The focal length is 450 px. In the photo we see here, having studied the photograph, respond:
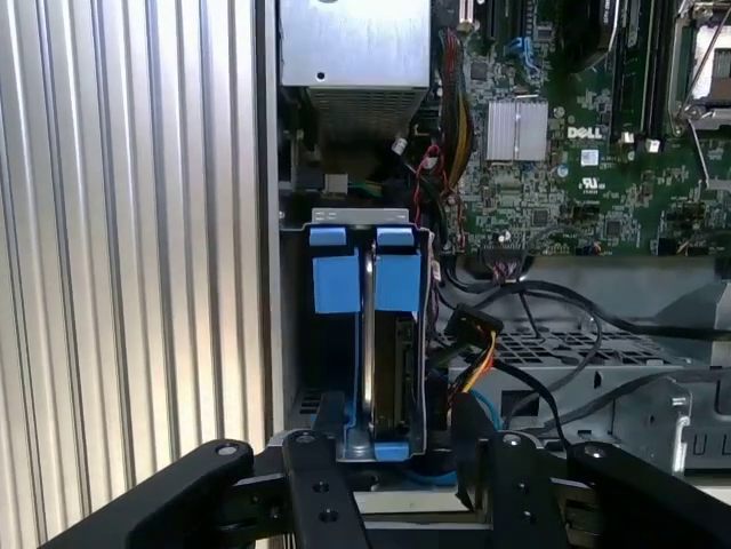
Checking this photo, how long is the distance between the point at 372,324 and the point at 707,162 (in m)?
0.31

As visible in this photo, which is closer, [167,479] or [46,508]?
[167,479]

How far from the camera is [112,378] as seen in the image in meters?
0.37

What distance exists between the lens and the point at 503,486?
9.0 centimetres

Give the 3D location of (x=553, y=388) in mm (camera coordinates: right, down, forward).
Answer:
(115, 67, 276)

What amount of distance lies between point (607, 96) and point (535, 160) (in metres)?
0.07

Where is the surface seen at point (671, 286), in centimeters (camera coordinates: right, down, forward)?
(25.1, 0.5, 36.8)

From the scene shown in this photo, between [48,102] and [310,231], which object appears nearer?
[310,231]

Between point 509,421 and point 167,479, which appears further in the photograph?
point 509,421

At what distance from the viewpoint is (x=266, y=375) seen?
0.670ft

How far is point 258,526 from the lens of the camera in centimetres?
10.2

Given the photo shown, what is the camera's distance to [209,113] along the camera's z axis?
0.35m

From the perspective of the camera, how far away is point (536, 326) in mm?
350

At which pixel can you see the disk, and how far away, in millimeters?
(386, 348), 220 millimeters

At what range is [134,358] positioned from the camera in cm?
37.2

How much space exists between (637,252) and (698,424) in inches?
5.22

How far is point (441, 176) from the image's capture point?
0.28 metres

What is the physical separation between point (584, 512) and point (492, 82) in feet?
1.00
